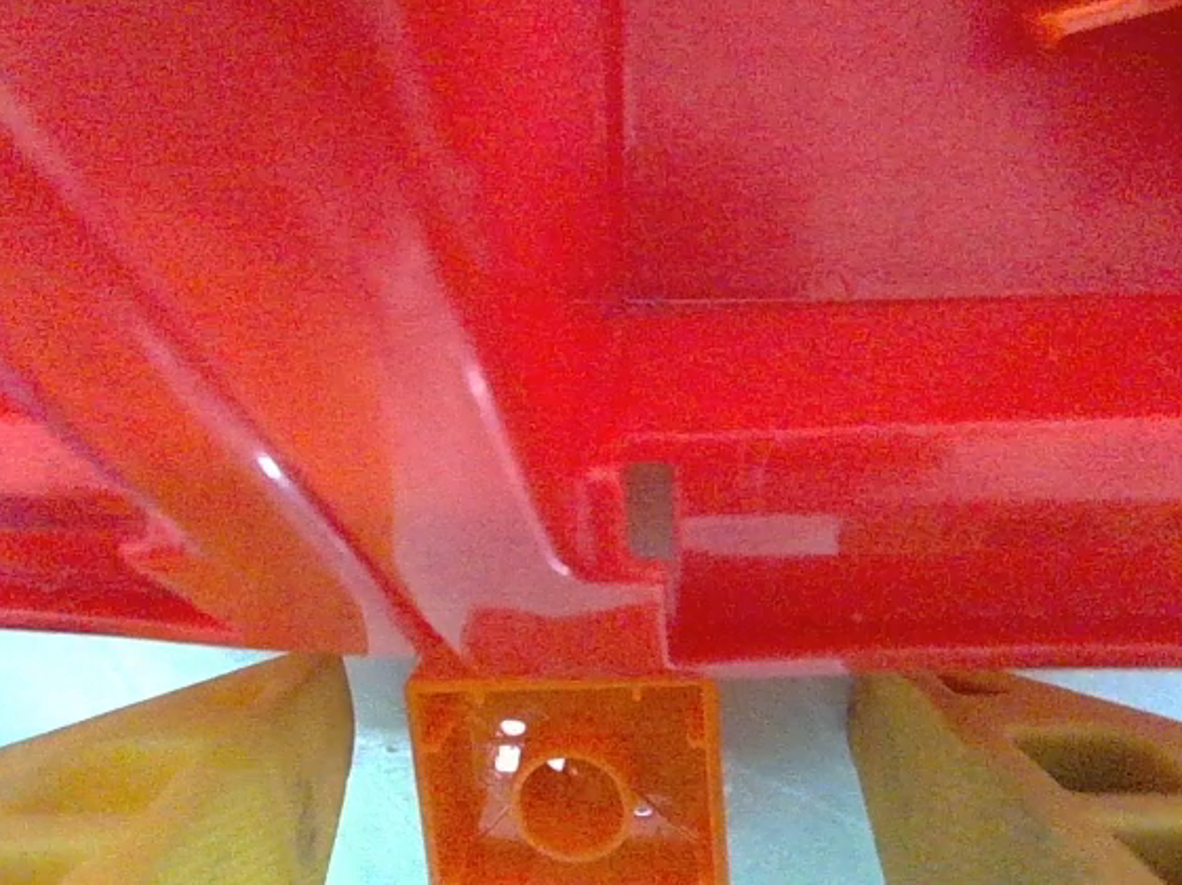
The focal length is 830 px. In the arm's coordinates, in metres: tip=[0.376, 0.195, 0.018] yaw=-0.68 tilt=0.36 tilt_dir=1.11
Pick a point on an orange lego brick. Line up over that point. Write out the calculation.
Orange lego brick: at (565, 791)
Going straight down, the gripper lands at: (599, 694)
Offset right in the image ≈ -0.004 m
Offset up in the image ≈ -0.007 m
Image right, in the arm's axes = (cos(yaw), sin(yaw)) = (cos(-0.68), sin(-0.68)) = (0.778, -0.629)
Image up, in the arm's axes = (-sin(yaw), cos(yaw)) = (0.629, 0.778)
Move = offset right × image right + offset up × image up = -0.004 × (0.778, -0.629) + (-0.007) × (0.629, 0.778) = (-0.008, -0.003) m
Target = tip + move = (0.376, 0.195) + (-0.008, -0.003) = (0.368, 0.192) m
Length of the move = √((-0.008)² + (-0.003)²) = 0.009 m
Lined up to begin with (within 0.02 m)? 0.009 < 0.02, so yes
